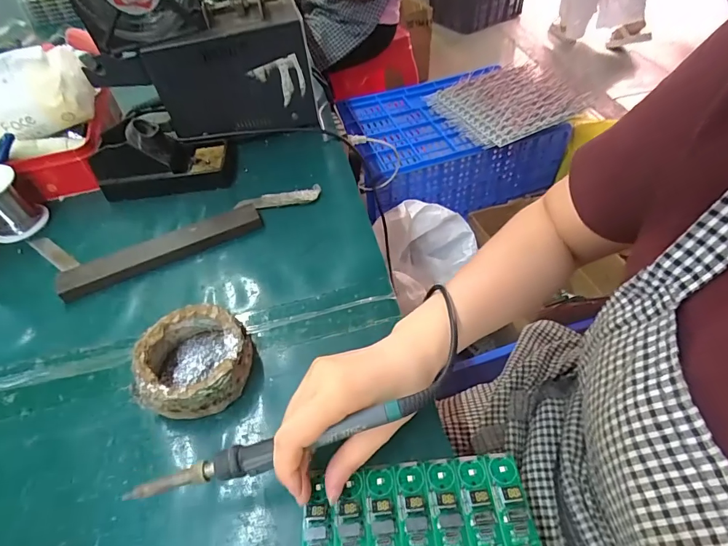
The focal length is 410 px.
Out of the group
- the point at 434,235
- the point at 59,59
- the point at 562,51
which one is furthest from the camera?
the point at 562,51

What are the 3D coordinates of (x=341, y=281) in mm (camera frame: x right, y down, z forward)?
(-22, 8, 406)

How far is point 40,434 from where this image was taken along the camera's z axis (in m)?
0.330

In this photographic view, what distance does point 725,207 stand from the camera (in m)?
0.197

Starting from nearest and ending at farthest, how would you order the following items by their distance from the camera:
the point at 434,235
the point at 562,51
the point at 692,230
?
the point at 692,230 < the point at 434,235 < the point at 562,51

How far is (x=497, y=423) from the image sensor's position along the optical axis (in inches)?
15.65

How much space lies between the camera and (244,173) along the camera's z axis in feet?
1.704

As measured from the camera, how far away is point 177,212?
48.9 cm

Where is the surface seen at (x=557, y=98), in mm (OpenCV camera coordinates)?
(511, -460, 1090)

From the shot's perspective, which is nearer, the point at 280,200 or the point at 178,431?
the point at 178,431

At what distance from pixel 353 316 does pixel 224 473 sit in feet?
0.550

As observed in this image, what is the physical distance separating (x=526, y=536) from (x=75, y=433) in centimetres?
34.2

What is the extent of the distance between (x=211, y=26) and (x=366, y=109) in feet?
2.553

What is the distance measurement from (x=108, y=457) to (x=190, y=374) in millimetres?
82

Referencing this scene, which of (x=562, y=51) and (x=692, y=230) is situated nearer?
(x=692, y=230)

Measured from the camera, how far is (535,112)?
3.512 feet

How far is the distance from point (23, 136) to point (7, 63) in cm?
7.7

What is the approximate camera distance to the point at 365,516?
0.908 ft

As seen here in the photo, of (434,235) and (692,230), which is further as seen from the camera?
(434,235)

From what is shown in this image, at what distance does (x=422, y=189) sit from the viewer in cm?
109.5

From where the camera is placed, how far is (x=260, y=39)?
469 mm

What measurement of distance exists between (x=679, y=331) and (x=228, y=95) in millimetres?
519

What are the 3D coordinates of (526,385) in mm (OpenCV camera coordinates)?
(161, 112, 411)
